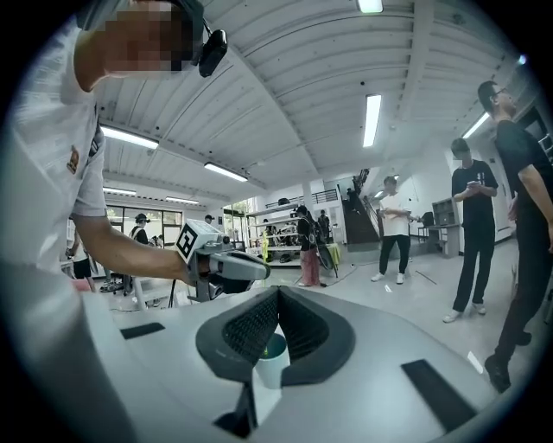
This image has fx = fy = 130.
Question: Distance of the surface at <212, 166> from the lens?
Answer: approximately 2.37 meters

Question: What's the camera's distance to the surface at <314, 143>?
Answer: approximately 2.61 meters

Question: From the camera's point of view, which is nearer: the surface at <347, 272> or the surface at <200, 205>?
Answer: the surface at <347, 272>

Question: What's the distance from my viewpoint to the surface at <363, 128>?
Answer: approximately 2.06 meters

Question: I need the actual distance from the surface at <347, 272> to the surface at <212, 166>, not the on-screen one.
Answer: approximately 3.85 meters

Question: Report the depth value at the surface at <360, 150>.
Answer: approximately 2.86 meters

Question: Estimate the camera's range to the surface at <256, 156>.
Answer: approximately 2.88 meters

